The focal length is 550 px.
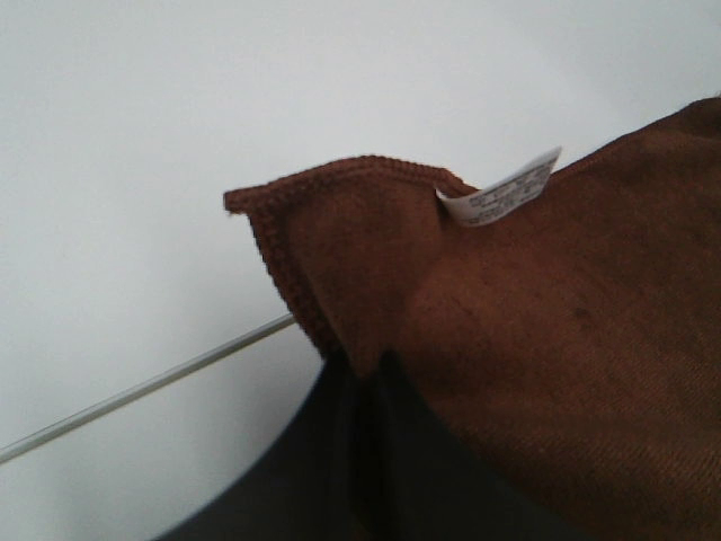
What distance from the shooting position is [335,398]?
0.095m

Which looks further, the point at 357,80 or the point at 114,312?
the point at 357,80

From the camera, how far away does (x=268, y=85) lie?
0.938 ft

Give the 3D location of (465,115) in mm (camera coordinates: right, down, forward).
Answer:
(53, -64, 273)

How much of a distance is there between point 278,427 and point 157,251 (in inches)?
3.56

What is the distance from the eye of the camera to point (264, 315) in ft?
0.697

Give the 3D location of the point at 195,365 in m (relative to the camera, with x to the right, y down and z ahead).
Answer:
(-0.059, 0.043, 0.202)

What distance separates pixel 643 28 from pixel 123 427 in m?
0.319

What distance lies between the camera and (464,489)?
69mm

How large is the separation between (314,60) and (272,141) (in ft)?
0.202

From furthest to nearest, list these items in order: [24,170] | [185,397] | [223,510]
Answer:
[24,170], [185,397], [223,510]

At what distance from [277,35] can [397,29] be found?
0.217 feet

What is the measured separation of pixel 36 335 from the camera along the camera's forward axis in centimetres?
20.9

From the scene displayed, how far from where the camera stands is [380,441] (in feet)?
0.291

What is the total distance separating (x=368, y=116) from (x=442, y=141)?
0.039m

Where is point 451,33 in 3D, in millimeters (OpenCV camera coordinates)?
(51, -117, 308)

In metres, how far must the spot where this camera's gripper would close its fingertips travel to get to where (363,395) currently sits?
0.016

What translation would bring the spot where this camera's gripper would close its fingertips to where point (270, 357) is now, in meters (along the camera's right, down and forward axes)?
(-0.032, 0.009, 0.081)

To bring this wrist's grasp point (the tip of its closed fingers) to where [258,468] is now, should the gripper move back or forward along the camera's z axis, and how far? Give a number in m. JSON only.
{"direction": "back", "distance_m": 0.046}

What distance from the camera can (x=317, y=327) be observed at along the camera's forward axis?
4.72 inches

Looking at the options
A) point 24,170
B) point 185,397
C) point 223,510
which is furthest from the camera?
point 24,170

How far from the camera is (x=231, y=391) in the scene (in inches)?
7.69

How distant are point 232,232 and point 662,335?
169mm

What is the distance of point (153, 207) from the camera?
0.242 metres

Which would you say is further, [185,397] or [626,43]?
[626,43]

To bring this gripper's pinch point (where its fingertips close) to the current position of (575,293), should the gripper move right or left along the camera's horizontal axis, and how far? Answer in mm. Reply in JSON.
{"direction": "right", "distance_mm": 80}
